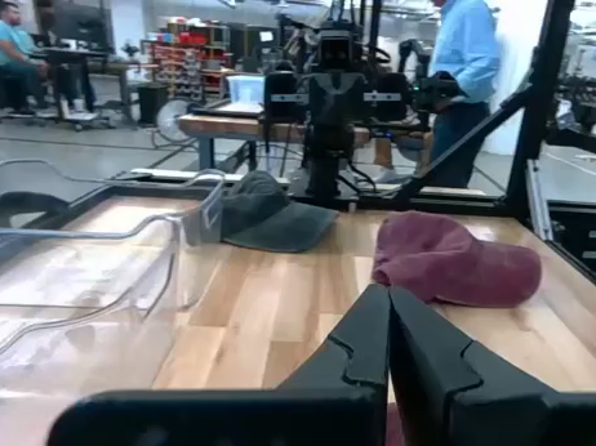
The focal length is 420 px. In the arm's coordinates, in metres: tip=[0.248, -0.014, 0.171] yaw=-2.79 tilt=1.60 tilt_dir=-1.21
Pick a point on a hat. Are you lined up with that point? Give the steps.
Hat: at (461, 270)
Going straight down, the gripper lands: below the picture
Error right in the picture ≈ 0.113 m
Error up in the picture ≈ 0.330 m
Picture right, in the arm's axes = (cos(yaw), sin(yaw)) = (cos(-2.79), sin(-2.79)) = (-0.939, -0.344)
Picture up, in the arm's axes = (-sin(yaw), cos(yaw)) = (0.344, -0.939)
Move = error right × picture right + error up × picture up = 0.113 × (-0.939, -0.344) + 0.330 × (0.344, -0.939) = (0.007, -0.349) m
Goal = tip + move = (0.248, -0.014) + (0.007, -0.349) = (0.255, -0.363) m
Distance to move = √(0.007² + (-0.349)²) = 0.349 m
Lined up (within 0.02 m)? 0.349 ≥ 0.02, so no
